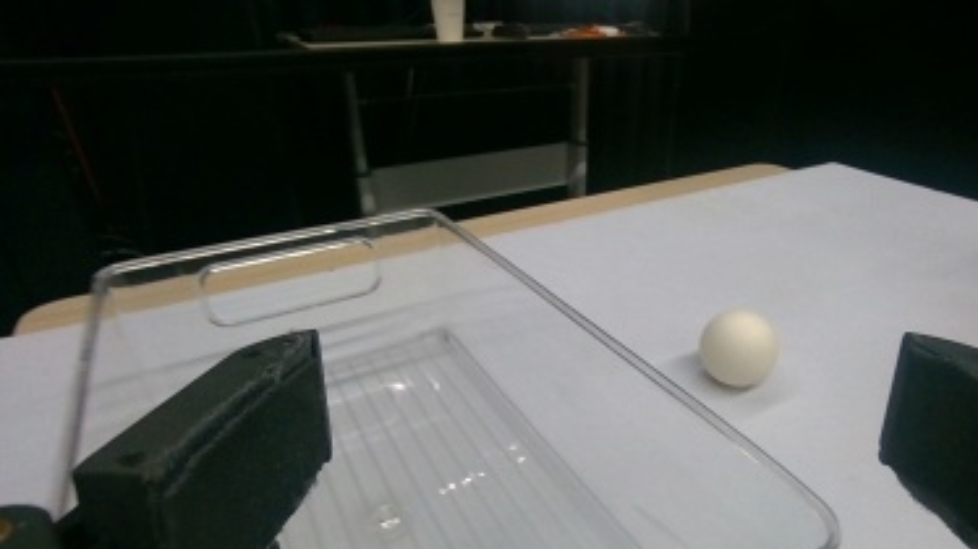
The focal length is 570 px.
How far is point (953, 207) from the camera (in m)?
0.553
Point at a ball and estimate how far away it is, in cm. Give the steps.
Location: (738, 349)
Opposite edges: (737, 309), (737, 388)
Size in pixels = 388 - 309 = 79 px
Physical size ≈ 4.0 cm
Depth = focal length · physical size / size in pixels = 570 · 4.0 / 79 = 28.9 cm
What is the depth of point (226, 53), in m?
0.947
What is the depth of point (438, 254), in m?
0.317
